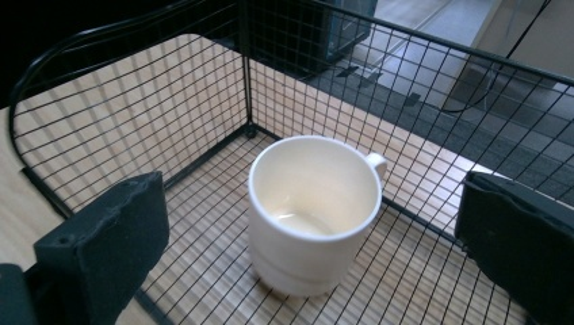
1. Give me a length estimate for the cream mug. Report lengths in centimetres. Number only.
11.2
2. How far into the scene is the cream mug, counting from the camera (centimetres)? Number only.
25.9
3. Estimate the cream mug's real width, not how big it looks in the image. Report lengths in centimetres. Number only.
6.7
